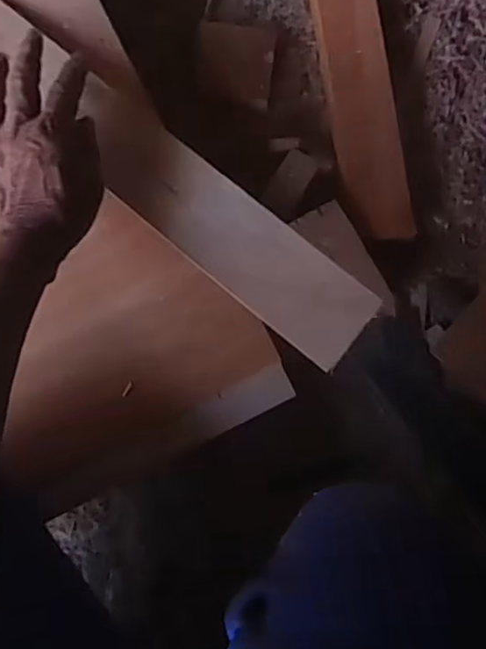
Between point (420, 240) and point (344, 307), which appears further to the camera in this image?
point (420, 240)

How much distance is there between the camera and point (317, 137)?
0.660 meters

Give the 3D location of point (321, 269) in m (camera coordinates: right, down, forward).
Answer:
(0.063, -0.043, 0.486)

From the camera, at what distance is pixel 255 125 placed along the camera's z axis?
0.669 metres

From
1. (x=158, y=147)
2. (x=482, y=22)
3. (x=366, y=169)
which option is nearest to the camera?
(x=158, y=147)

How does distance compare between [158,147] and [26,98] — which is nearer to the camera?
[26,98]

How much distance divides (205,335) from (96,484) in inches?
6.19

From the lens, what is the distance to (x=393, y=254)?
0.655 m

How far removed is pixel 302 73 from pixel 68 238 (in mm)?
360

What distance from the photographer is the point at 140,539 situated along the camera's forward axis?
617 millimetres

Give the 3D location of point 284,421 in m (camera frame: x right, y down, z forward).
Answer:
(0.047, 0.109, 0.675)

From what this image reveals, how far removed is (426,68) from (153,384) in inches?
17.80

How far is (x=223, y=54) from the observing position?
66.0 centimetres

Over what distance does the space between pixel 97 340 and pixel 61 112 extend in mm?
177

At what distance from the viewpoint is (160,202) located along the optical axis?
51.3 cm

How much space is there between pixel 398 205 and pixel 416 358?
0.157m

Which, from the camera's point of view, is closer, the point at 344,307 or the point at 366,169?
the point at 344,307

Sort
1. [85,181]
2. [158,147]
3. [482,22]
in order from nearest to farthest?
[85,181]
[158,147]
[482,22]

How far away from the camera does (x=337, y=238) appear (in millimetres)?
599

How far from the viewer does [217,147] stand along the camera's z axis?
0.670 metres

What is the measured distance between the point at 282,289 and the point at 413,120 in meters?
0.294

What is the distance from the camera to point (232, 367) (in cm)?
54.0

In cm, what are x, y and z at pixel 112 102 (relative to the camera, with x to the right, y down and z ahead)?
(-11.0, -18.7, 53.4)
